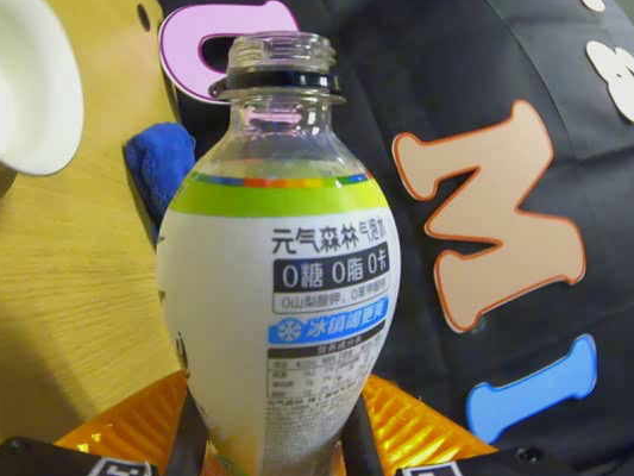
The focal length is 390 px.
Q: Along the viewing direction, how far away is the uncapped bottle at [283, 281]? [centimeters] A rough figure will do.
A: It's 8 cm away.
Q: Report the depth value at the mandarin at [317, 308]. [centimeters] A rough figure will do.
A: I don't see a mandarin.
